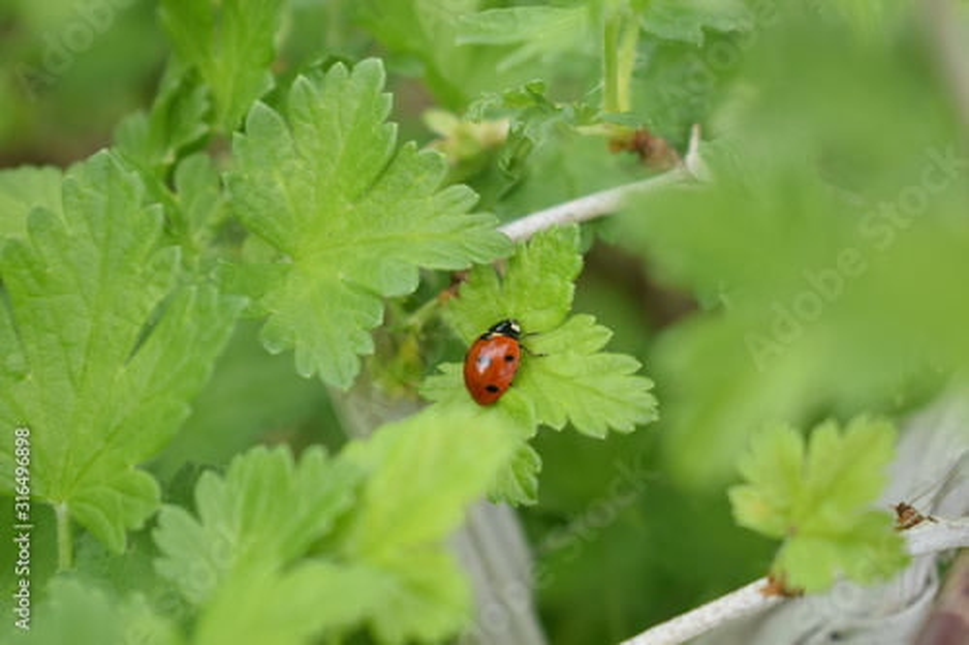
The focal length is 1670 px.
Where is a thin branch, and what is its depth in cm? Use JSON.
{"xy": [607, 198], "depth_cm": 14.7}
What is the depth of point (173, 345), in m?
0.130
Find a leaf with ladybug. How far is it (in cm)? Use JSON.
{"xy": [545, 361], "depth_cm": 13.9}
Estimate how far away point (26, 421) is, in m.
0.135
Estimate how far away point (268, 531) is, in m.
0.119
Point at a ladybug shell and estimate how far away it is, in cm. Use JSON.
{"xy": [491, 367], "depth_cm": 13.5}
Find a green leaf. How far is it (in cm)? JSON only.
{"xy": [342, 219], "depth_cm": 14.0}
